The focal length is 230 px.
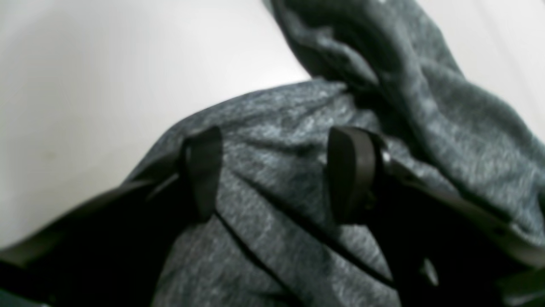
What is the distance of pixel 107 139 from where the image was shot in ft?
0.36

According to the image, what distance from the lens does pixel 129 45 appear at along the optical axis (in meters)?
0.12

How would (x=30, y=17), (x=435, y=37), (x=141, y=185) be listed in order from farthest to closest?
(x=435, y=37), (x=30, y=17), (x=141, y=185)

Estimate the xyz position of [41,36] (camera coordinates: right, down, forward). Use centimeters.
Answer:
(-11.6, -5.9, 11.1)

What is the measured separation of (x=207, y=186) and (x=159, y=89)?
6.1cm

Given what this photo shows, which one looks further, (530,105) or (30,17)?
(530,105)

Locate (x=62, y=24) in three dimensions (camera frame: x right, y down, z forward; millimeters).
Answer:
(-108, -66, 114)

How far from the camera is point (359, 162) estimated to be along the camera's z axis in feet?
0.26

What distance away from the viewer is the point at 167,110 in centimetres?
11.7

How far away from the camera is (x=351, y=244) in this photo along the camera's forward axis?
0.11 m

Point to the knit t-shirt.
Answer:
(446, 119)

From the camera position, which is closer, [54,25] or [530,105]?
[54,25]

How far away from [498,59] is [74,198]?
0.889ft

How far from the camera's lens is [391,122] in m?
0.13

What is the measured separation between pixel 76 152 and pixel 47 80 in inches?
1.53

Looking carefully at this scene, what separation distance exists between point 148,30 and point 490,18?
9.09 inches

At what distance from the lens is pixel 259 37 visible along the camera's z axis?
132mm

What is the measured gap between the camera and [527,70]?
165 millimetres
